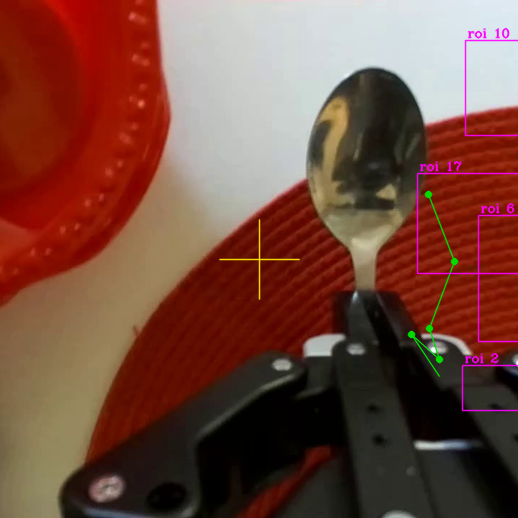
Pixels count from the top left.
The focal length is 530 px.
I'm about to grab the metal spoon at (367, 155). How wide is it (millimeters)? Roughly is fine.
Around 35 mm, I'd say.
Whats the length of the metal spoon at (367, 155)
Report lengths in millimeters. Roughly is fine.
Probably 57 mm.
